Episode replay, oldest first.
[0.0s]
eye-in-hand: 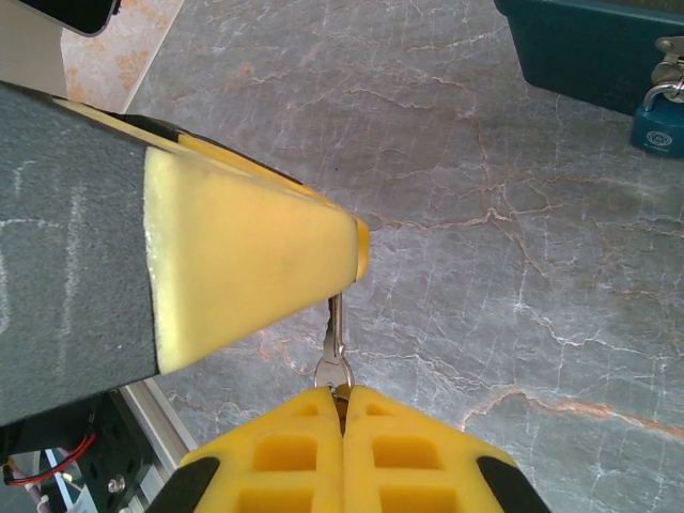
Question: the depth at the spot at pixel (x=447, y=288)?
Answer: approximately 23.6 centimetres

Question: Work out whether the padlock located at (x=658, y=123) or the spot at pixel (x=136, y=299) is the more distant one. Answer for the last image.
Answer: the padlock located at (x=658, y=123)

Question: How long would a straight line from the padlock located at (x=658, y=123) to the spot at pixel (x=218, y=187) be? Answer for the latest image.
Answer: approximately 19.7 centimetres

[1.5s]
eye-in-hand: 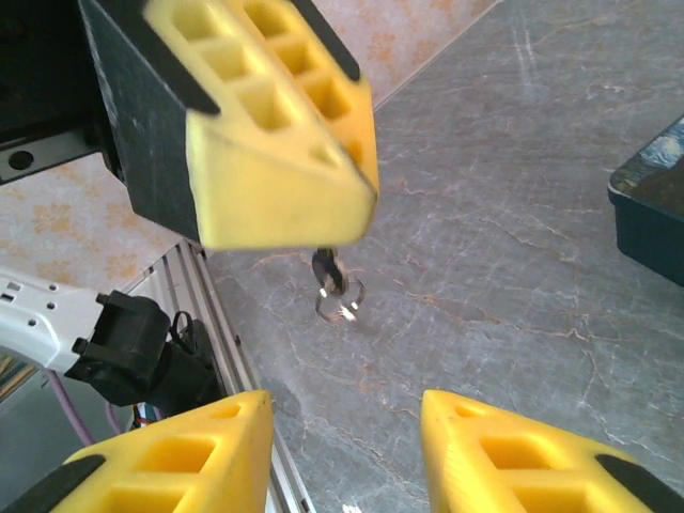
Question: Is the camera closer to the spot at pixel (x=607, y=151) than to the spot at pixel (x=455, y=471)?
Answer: no

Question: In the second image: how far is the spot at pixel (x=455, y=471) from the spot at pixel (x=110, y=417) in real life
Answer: approximately 57.3 centimetres

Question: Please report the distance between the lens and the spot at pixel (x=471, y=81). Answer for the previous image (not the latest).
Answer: approximately 25.8 centimetres

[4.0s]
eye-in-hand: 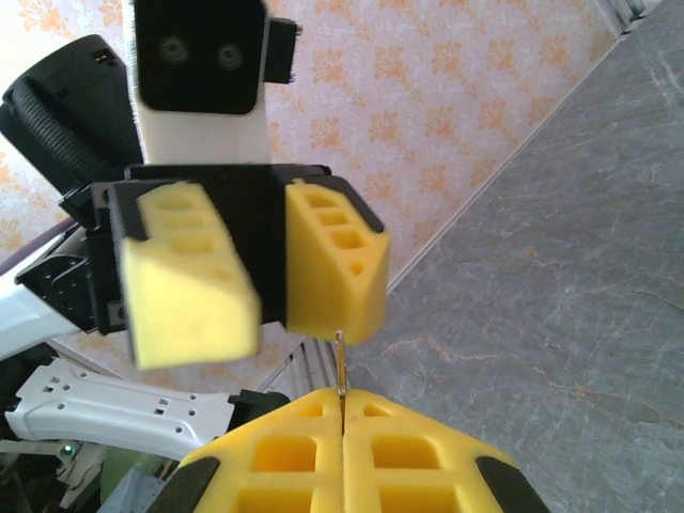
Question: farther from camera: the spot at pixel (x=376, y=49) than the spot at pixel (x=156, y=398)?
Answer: yes

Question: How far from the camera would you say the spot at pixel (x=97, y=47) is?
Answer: approximately 20.2 centimetres

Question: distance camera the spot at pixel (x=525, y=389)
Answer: approximately 36.6 centimetres

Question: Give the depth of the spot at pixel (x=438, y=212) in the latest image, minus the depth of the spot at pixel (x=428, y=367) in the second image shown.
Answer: 37.6 centimetres

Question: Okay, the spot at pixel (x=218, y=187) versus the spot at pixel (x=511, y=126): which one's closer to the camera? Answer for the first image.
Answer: the spot at pixel (x=218, y=187)

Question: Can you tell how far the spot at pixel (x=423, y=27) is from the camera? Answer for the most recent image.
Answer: approximately 62.8 centimetres

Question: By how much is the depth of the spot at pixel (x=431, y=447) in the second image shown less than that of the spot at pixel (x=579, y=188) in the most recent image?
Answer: 39.1 centimetres

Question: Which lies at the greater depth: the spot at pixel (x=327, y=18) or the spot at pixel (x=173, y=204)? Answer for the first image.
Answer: the spot at pixel (x=327, y=18)

